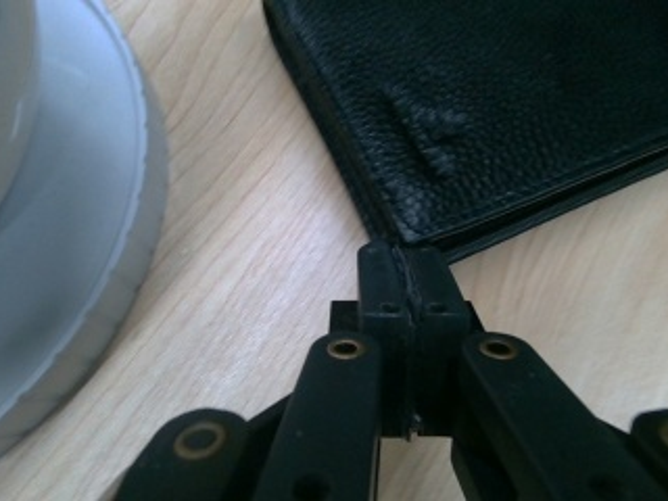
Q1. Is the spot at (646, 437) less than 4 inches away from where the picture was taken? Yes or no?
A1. yes

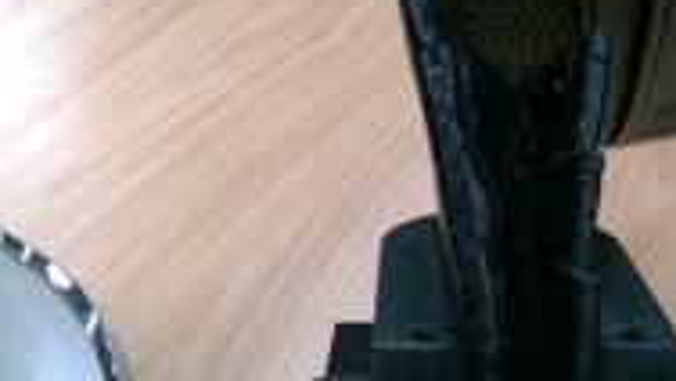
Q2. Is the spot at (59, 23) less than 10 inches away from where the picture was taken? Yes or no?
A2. no

